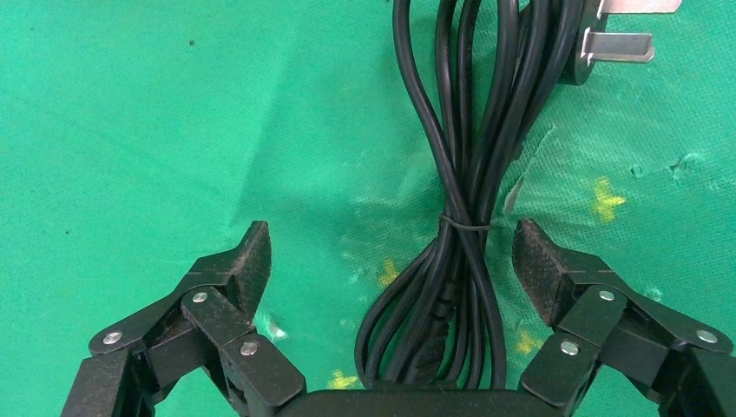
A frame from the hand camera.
Which sits closer to the camera, point [106, 226] or point [646, 307], in this frame?
That would be point [646, 307].
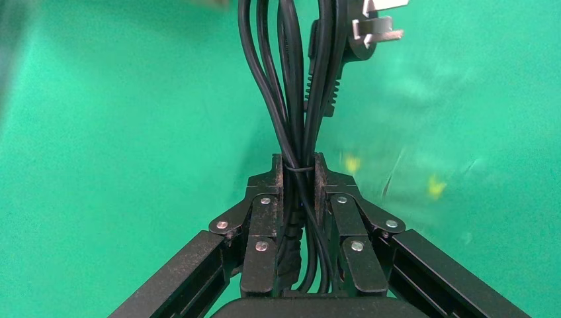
Which sits closer to the camera, point [468, 259] or point [206, 23], in this frame?
That would be point [468, 259].
